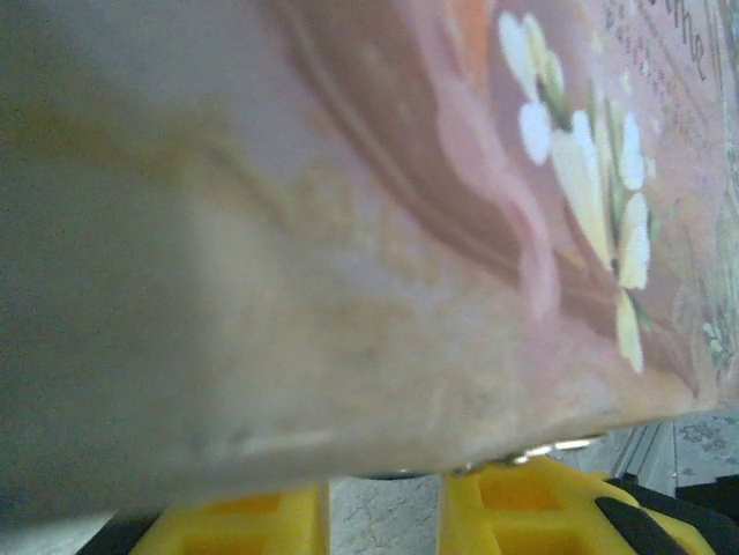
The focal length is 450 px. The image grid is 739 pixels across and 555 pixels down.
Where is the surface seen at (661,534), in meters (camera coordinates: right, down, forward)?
(0.035, 0.031, 0.054)

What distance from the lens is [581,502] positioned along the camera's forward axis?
6.1 centimetres

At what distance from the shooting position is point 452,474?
0.233ft

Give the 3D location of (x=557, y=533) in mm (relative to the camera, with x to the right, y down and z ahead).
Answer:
(23, 33, 57)

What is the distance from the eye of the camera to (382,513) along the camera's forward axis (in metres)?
0.176

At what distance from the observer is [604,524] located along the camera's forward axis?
0.056 metres

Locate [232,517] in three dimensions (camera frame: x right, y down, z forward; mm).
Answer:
(-19, 31, 59)

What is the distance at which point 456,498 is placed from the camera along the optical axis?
0.205 feet

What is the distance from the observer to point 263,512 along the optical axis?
59mm

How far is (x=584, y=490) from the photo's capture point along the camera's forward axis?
6.4 centimetres

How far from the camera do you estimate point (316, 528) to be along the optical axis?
0.064 m

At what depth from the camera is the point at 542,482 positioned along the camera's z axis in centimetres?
6.8

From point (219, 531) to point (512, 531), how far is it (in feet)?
0.123
